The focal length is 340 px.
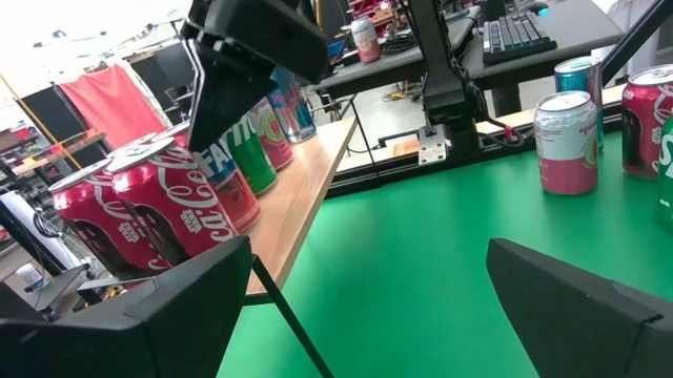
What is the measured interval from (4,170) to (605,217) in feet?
11.246

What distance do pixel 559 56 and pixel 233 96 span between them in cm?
78.5

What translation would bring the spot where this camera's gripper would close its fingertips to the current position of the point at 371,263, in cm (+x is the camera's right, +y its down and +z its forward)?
(3.5, 8.0, 36.8)

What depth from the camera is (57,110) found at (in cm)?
375.1

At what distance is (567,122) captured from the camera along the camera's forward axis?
0.390 metres

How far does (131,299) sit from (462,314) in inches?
13.88

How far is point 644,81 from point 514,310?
0.432m

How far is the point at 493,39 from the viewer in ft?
2.991

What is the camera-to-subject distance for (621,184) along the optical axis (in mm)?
424

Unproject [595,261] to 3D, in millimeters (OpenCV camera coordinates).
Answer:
(264, 72, 347)

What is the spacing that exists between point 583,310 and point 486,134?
59.1 cm

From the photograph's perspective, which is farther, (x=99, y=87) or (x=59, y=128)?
(x=99, y=87)

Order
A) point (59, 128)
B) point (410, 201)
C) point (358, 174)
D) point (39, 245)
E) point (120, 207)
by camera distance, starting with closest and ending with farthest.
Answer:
point (120, 207), point (410, 201), point (358, 174), point (39, 245), point (59, 128)

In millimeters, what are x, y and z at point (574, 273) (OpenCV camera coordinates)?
(54, 19, 78)

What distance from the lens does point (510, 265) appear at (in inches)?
3.72

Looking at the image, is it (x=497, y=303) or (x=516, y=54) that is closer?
(x=497, y=303)

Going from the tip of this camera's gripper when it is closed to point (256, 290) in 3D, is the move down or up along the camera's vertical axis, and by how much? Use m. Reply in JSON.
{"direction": "down", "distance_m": 0.058}

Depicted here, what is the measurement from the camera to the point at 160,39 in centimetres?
464.3

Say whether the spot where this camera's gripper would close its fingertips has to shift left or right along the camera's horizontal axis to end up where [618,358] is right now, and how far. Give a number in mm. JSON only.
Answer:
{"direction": "right", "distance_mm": 42}

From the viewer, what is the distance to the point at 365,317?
15.69 inches

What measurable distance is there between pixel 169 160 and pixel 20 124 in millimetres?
5176

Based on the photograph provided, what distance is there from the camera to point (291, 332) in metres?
0.423

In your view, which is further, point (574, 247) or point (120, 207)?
point (574, 247)

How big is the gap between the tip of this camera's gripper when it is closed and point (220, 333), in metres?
0.050

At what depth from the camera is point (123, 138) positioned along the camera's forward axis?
4389 millimetres

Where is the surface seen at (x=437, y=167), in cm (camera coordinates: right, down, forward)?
(17.9, -4.5, 61.8)

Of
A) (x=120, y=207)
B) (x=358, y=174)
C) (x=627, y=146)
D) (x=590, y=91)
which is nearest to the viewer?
(x=120, y=207)
